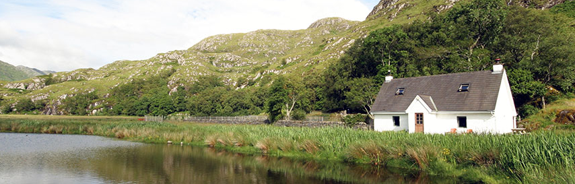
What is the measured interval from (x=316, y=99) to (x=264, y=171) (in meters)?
58.9

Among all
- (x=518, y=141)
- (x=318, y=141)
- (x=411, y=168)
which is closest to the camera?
(x=518, y=141)

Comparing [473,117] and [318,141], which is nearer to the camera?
[318,141]

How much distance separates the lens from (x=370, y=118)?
45.8m

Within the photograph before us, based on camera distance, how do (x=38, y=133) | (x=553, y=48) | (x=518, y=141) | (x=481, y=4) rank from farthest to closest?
(x=481, y=4) → (x=38, y=133) → (x=553, y=48) → (x=518, y=141)

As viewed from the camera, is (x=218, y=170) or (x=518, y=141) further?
(x=218, y=170)

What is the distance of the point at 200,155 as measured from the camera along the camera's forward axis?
82.6 ft

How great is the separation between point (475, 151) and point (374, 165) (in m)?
5.22

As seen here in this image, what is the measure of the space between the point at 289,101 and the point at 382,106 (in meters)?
36.0

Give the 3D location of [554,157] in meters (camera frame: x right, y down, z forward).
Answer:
(9.67, 2.38, 12.19)

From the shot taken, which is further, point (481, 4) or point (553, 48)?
point (481, 4)

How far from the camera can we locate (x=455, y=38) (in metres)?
54.5

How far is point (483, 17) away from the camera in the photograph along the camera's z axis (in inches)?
1940

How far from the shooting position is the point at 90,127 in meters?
45.8

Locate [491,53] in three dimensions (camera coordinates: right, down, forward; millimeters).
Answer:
(28406, -5338, 46442)

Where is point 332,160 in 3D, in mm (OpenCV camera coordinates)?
(2863, 4446, 21019)

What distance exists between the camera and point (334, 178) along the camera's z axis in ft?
54.2

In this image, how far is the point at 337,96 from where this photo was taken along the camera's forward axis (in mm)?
68252

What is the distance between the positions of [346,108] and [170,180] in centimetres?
5191

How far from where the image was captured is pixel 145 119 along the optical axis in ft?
247

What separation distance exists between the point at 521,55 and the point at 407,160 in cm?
3434

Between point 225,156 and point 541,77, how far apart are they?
127ft

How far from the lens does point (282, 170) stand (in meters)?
18.8
